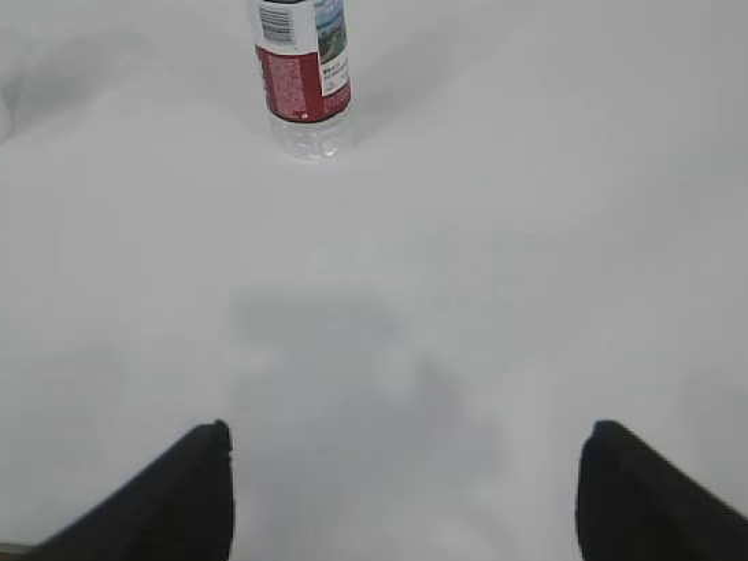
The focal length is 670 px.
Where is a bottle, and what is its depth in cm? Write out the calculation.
Pixel: (302, 51)
Opposite edges: (265, 81), (348, 72)
Span in pixels = √((348 − 265)² + (81 − 72)²) = 83 px
Real span ≈ 5.7 cm
Depth = focal length × real span / span in pixels = 670 × 5.7 / 83 = 46.0 cm
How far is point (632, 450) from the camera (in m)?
0.101
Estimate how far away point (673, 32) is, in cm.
61.1
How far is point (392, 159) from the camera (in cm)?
50.9
